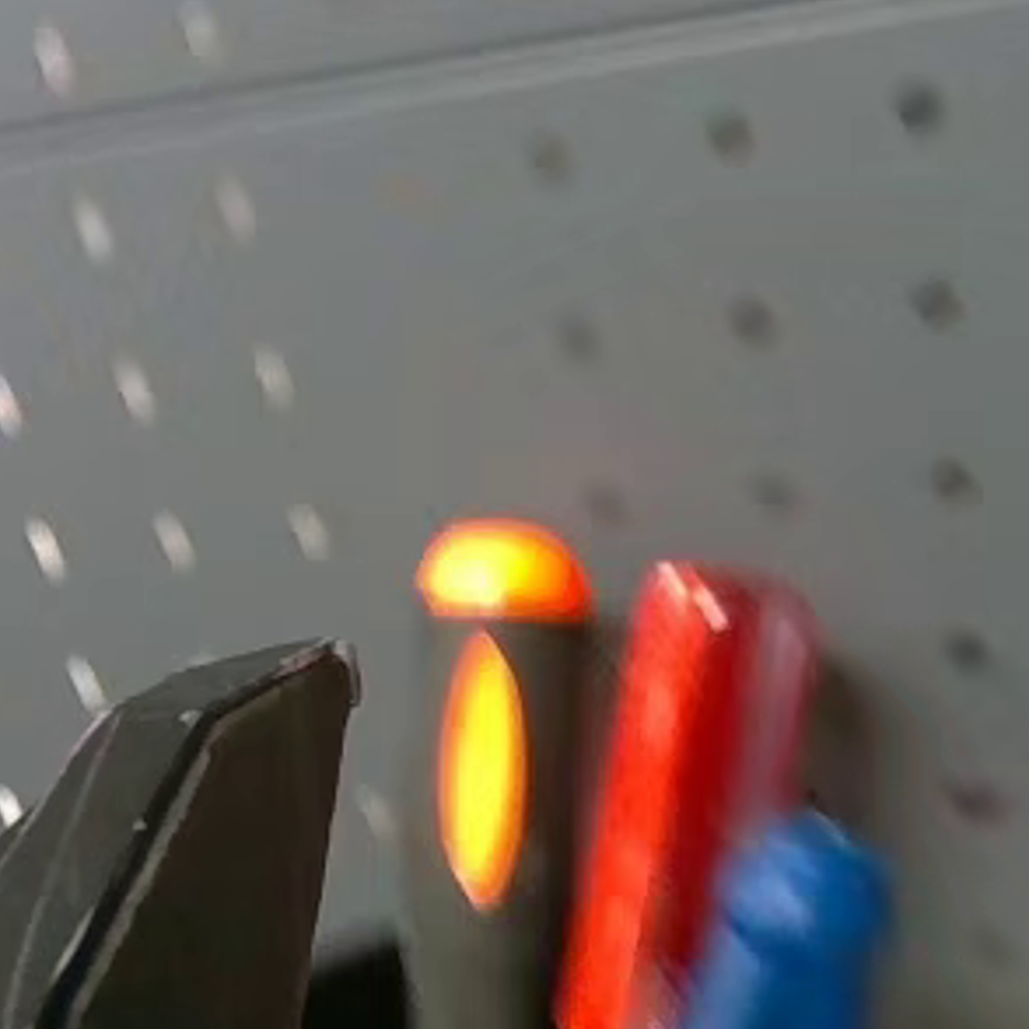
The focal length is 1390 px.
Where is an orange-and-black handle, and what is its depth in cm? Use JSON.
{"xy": [488, 803], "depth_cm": 18.9}
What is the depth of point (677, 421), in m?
0.193
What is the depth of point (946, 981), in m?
0.215
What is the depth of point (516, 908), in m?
0.188
